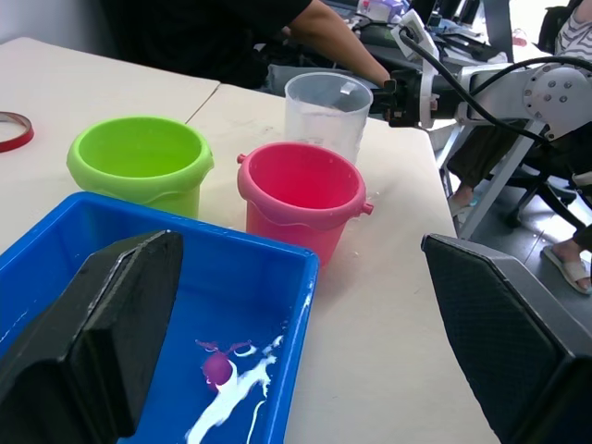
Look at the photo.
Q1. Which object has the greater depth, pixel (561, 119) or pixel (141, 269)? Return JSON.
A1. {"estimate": "pixel (561, 119)"}

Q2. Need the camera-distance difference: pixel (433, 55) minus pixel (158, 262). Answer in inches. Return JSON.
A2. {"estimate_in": 11.2}

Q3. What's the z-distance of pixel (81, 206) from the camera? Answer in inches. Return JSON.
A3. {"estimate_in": 10.7}

